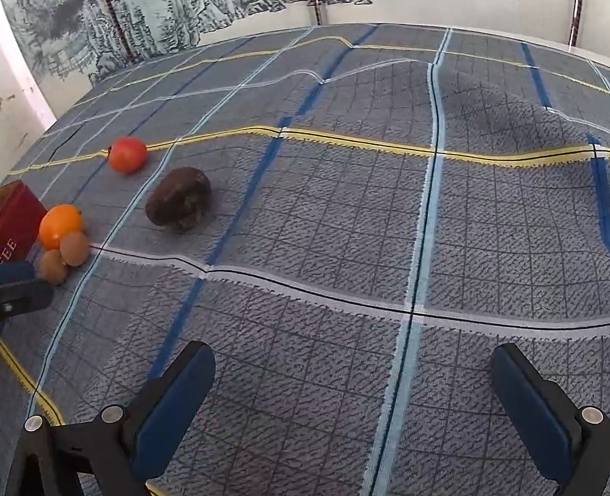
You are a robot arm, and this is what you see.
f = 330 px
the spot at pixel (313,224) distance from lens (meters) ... 0.166
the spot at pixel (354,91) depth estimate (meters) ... 0.246
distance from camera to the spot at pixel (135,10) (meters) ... 0.547
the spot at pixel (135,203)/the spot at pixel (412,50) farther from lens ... spot at pixel (412,50)
